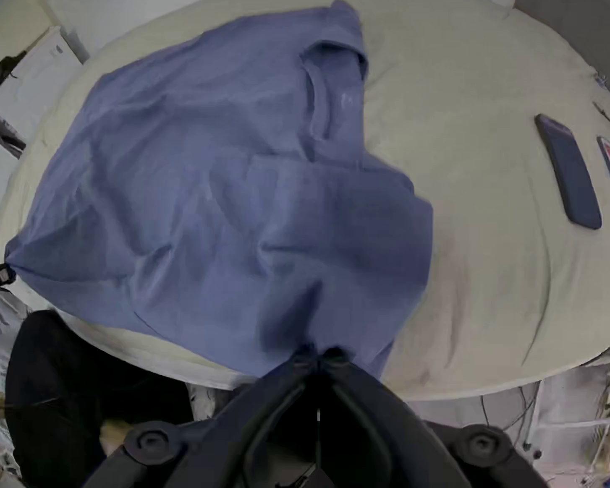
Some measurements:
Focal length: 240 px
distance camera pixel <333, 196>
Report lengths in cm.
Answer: I'd estimate 16.0 centimeters.
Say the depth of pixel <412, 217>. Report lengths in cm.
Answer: Somewhere near 15.0 centimeters.
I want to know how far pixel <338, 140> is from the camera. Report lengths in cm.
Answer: 17.5 centimeters, roughly.
